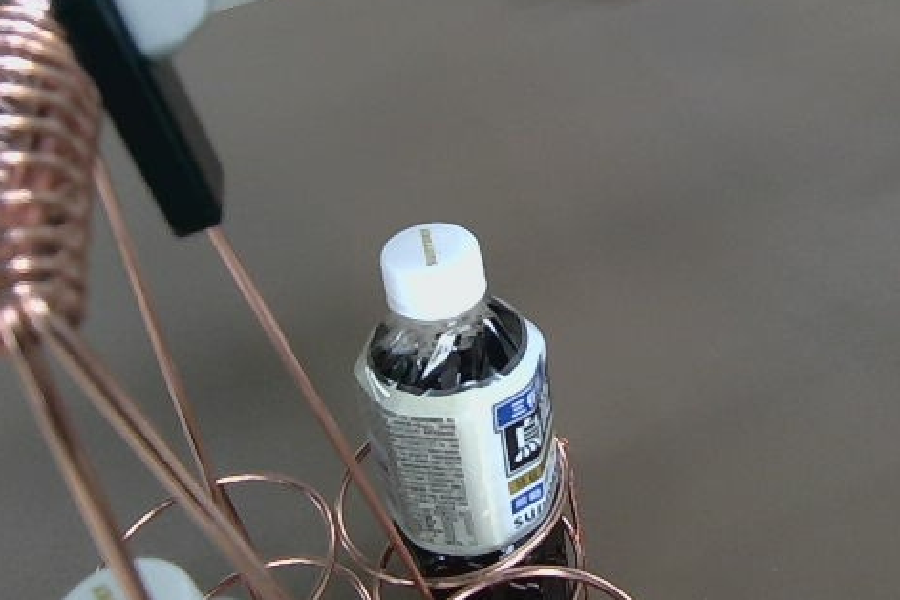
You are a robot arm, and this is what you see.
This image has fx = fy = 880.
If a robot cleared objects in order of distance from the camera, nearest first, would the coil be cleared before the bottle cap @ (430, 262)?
yes
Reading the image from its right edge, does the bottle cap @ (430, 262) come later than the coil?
no
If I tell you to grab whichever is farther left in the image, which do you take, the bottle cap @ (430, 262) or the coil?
the coil
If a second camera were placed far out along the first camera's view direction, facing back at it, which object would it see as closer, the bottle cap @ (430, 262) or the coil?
the bottle cap
